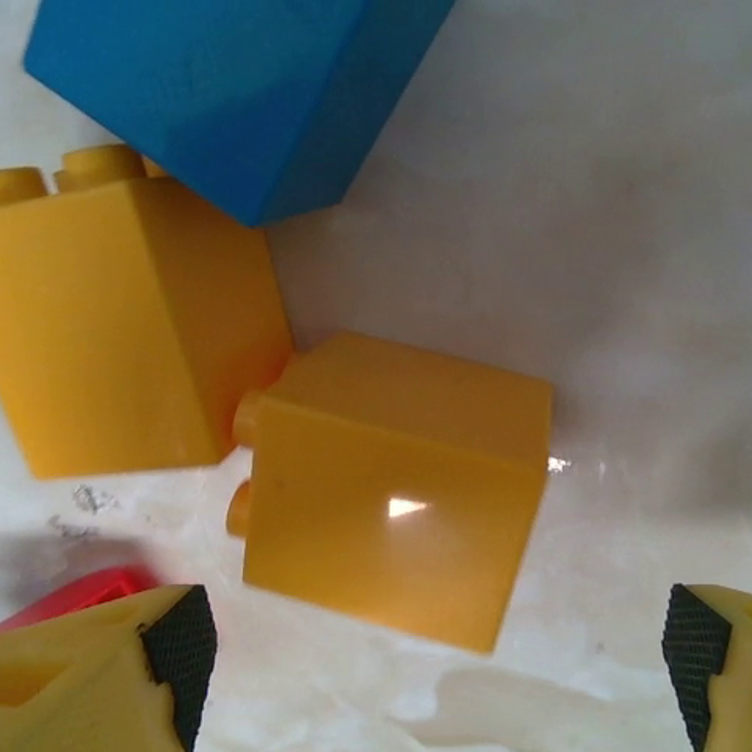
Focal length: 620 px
From the middle of the image, which direction, right or left, should a sideways sweep go so that it reaches the border having never met the blue lego at (x=260, y=101)?
right
To slide the blue lego at (x=260, y=101) horizontally in the image until it touches the yellow lego at (x=121, y=309), which way does the blue lego at (x=260, y=101) move, right or left?
left
Measured horizontally, which side edge of the photo is a shorter distance from the yellow lego at (x=121, y=309): right or left?
left
If this photo were flipped upside down, would the blue lego at (x=260, y=101) appear below the yellow lego at (x=121, y=309)?
yes
